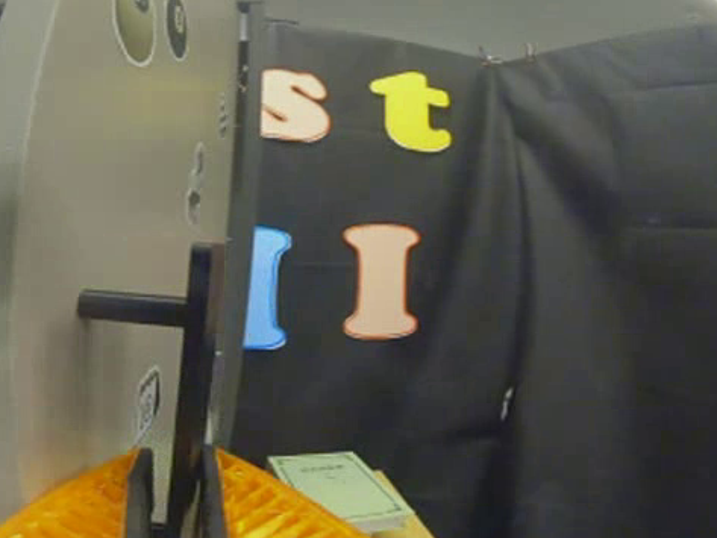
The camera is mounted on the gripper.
Q1. In this picture, how far from the camera is the spot at pixel (332, 291)? Answer in a sentence.
A1. It's about 39.7 in away.

Q2. how far apart the spot at pixel (405, 329) and the spot at pixel (505, 191)
Tell me briefly.
A2. Roughly 17.2 in.

Q3. Tell me the distance between the camera and the spot at pixel (405, 329). Tell me briefly.
A3. 42.4 in, roughly.

